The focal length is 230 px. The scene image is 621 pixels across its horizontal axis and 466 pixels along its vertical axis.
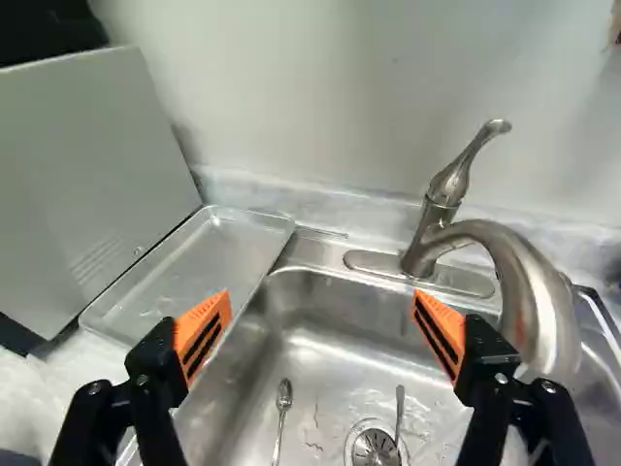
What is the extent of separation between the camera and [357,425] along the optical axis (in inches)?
17.36

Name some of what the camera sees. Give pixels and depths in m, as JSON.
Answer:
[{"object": "faucet", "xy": [534, 291], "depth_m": 0.166}, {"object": "spoon", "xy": [283, 399], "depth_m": 0.459}, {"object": "drain", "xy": [375, 447], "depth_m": 0.420}, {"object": "shallow metal tray", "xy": [210, 261], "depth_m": 0.453}]

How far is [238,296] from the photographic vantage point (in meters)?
0.39

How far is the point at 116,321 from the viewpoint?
35.7 cm

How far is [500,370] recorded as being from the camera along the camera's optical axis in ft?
0.34

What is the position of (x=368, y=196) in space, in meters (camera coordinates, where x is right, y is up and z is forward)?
(0.094, 0.092, 0.453)

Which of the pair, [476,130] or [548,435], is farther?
[476,130]

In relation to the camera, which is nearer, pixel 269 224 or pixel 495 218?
pixel 495 218

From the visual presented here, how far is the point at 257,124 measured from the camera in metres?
0.44

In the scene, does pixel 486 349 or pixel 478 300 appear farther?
pixel 478 300

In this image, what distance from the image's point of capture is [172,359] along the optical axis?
0.368ft

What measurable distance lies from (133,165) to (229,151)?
182 millimetres

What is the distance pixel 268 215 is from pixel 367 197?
0.718 feet

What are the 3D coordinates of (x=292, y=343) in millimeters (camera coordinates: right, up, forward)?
(-63, -226, 526)

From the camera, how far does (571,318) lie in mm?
159

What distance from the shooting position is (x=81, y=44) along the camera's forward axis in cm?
29.2

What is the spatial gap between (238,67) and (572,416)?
0.53 meters

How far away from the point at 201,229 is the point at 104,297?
8.28 inches
